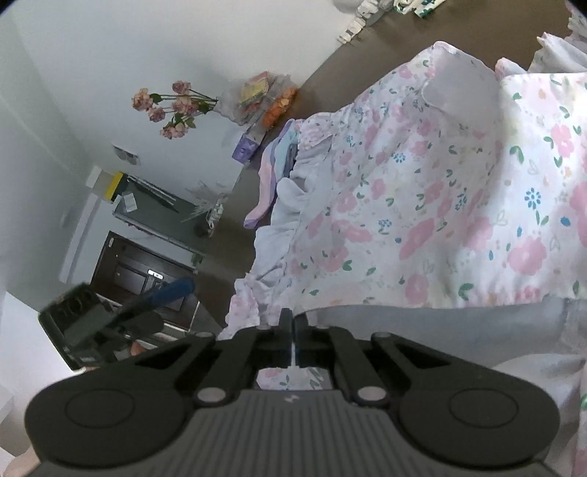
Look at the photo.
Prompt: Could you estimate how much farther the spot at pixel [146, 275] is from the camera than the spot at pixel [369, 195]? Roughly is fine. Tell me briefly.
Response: 3.1 m, approximately.

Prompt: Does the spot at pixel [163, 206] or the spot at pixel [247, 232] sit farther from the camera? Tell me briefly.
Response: Looks like the spot at pixel [163, 206].

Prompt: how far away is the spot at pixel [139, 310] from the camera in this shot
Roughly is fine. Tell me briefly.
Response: I'd estimate 0.3 m.

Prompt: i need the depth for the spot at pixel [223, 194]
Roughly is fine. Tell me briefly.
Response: It's 2.4 m away.

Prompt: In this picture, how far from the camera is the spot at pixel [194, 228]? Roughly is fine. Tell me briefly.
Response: 3.0 m, roughly.

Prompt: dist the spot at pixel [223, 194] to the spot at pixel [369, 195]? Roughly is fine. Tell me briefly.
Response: ~2.3 m

